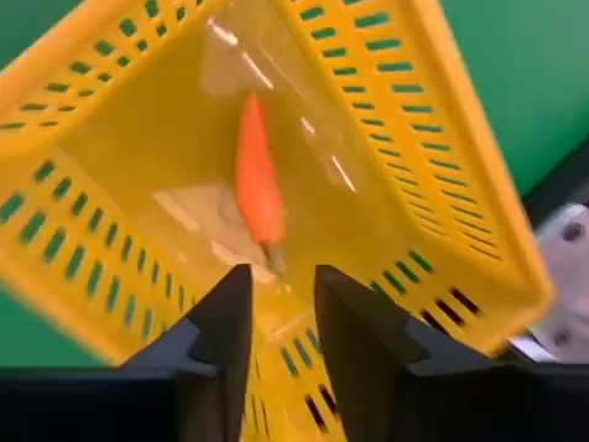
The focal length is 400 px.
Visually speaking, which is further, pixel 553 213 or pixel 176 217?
pixel 553 213

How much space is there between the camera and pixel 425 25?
0.09 metres

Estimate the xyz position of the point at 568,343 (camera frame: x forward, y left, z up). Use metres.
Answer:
(0.218, -0.139, -0.062)

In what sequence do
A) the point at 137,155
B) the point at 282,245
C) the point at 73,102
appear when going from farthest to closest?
the point at 282,245 > the point at 137,155 > the point at 73,102

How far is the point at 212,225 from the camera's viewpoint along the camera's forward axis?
0.15m

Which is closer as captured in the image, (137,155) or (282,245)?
(137,155)

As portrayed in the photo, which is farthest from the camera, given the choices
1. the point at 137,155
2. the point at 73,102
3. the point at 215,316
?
the point at 137,155

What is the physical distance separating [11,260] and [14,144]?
0.04 metres

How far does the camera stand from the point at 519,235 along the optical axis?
128 mm

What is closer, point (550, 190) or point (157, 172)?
point (157, 172)

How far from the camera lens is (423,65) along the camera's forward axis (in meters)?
0.10

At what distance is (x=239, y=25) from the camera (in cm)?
12.9

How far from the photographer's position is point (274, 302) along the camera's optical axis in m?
0.17

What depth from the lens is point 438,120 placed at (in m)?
0.11

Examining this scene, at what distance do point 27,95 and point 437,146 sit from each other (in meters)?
0.11

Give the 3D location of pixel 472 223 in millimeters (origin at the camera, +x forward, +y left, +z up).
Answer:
(140, -59, -1)

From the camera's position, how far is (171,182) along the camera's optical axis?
141mm

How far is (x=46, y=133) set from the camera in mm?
112

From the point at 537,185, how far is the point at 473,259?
67mm

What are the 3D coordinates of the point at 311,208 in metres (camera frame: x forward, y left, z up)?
(0.163, -0.006, 0.005)

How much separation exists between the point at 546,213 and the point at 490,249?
2.55 inches

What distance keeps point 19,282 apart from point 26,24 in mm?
81
